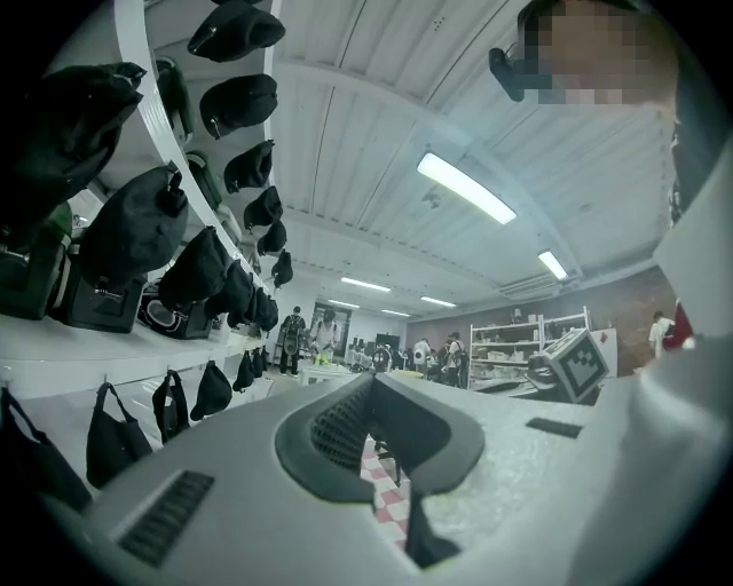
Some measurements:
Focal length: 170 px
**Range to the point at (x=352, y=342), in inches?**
The point at (x=352, y=342) sits 172.8 inches from the camera.

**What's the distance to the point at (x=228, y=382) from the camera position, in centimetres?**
Measured from the camera, the point at (x=228, y=382) is 53.0 centimetres away.

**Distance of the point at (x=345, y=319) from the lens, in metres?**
The point at (x=345, y=319) is at a depth of 4.437 metres.

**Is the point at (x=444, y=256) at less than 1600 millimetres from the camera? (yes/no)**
no

